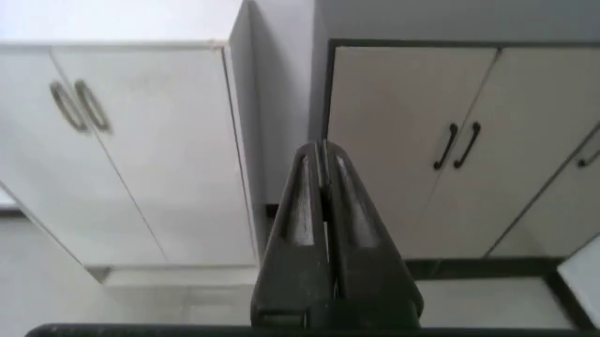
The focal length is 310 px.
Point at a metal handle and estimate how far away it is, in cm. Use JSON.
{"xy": [95, 111], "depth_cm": 62.2}
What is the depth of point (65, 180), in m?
0.78
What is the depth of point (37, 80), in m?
0.57
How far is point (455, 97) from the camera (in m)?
0.66
